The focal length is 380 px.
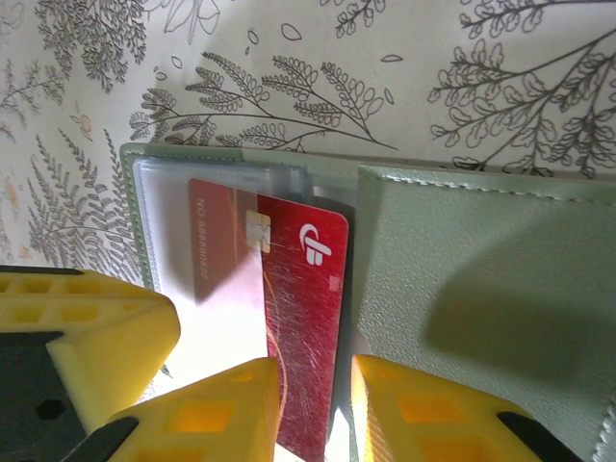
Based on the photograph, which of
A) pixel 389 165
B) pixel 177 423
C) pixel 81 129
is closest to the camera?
pixel 177 423

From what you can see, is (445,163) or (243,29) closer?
(445,163)

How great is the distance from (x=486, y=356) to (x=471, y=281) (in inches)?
0.70

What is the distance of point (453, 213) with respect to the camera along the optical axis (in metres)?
0.079

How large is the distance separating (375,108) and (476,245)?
1.54 inches

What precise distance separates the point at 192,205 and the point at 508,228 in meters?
0.090

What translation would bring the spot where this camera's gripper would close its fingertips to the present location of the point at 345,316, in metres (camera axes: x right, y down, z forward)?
(0.008, -0.012, 0.008)

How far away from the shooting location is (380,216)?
8.8 centimetres

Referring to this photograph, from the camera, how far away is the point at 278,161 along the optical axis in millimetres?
108

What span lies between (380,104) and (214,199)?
0.056 meters

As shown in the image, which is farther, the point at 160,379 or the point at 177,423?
the point at 160,379

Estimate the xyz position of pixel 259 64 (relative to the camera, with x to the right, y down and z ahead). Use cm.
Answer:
(-1.4, -4.7, 10.5)

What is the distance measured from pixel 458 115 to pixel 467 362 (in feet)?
0.180

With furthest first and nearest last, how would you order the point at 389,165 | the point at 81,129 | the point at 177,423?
the point at 81,129 → the point at 389,165 → the point at 177,423

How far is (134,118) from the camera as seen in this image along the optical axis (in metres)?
0.145

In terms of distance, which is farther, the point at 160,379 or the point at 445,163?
the point at 160,379

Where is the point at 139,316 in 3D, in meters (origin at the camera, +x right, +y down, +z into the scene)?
(-0.051, 0.025, 0.111)

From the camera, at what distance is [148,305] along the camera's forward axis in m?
0.117

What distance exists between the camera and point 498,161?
0.253ft

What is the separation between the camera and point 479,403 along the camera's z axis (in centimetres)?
6.5

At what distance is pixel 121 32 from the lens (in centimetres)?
13.6

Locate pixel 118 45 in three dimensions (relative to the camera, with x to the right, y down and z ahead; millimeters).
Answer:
(-72, -69, 139)

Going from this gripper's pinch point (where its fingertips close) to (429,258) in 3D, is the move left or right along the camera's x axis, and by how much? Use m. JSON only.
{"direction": "right", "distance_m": 0.025}

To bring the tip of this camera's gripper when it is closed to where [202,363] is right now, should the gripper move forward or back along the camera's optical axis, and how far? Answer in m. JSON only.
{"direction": "forward", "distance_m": 0.052}

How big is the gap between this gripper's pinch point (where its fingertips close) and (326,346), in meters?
0.011

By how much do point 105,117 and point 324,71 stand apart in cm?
11.0

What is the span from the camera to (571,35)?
6.5 centimetres
